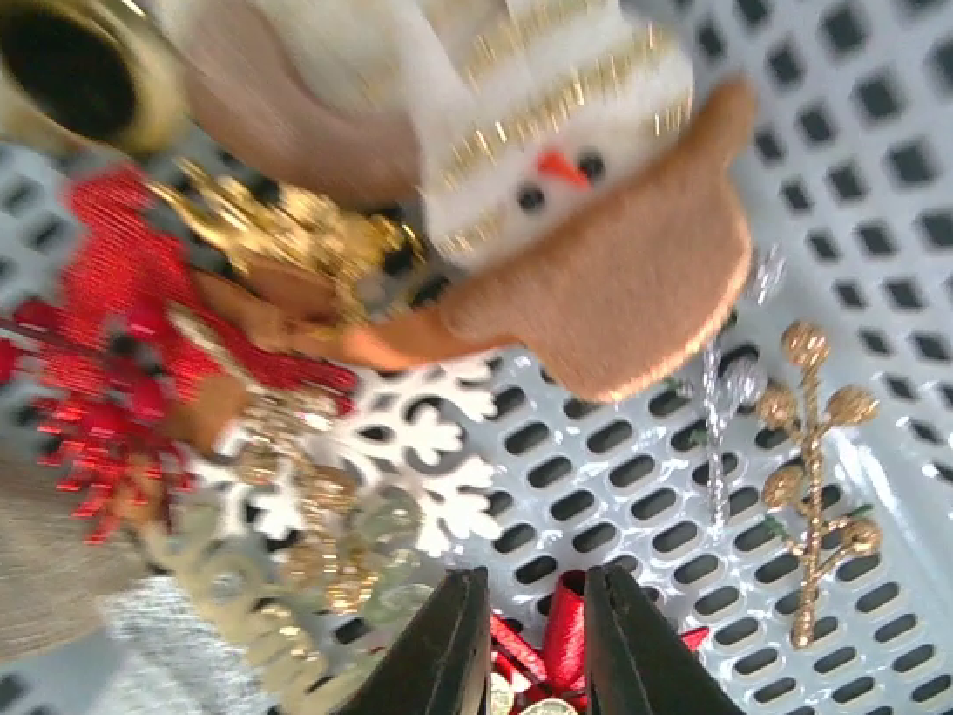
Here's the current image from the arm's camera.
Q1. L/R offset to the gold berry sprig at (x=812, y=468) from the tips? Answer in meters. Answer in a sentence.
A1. I need to move sideways to line up with the gold berry sprig at (x=812, y=468), and the move is 0.057 m to the right.

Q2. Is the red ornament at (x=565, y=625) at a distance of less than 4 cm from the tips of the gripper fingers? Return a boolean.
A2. false

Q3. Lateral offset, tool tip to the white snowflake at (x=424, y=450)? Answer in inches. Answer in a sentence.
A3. To line the gripper up with the white snowflake at (x=424, y=450), it needs to move 1.0 in to the left.

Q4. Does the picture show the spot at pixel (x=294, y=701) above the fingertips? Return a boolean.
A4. False.

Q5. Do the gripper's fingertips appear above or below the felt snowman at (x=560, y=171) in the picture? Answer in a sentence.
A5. The gripper's fingertips appear below the felt snowman at (x=560, y=171) in the picture.

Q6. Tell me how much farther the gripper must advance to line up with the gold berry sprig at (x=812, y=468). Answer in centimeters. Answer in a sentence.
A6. To be level with the gold berry sprig at (x=812, y=468), the gripper must still advance 4.6 cm.

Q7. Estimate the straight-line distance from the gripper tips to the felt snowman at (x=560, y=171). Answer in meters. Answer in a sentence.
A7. The separation between the fingertips and the felt snowman at (x=560, y=171) measures 0.072 m.

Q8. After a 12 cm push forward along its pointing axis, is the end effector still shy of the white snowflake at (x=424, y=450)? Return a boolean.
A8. false

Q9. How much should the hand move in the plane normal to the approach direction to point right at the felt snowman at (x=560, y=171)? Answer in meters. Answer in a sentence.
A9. In the gripper's own frame, pointing the fingers straight at the felt snowman at (x=560, y=171) calls for a shift of 0.004 m to the right and 0.050 m up.

